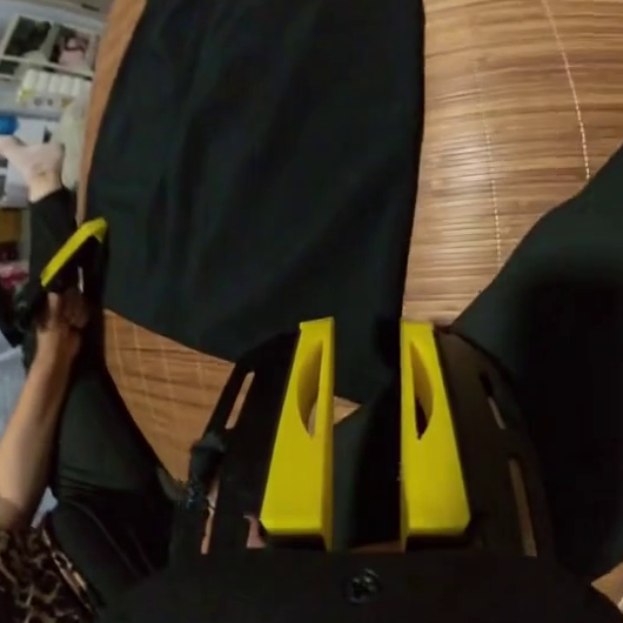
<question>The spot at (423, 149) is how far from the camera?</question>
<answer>11.2 in</answer>
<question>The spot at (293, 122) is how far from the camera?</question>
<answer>13.9 in</answer>
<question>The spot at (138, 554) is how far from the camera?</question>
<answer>17.1 in</answer>
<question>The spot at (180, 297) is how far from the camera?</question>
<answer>19.8 in</answer>
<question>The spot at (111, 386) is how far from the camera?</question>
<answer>29.0 in</answer>
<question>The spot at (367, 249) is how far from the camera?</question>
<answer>13.0 in</answer>
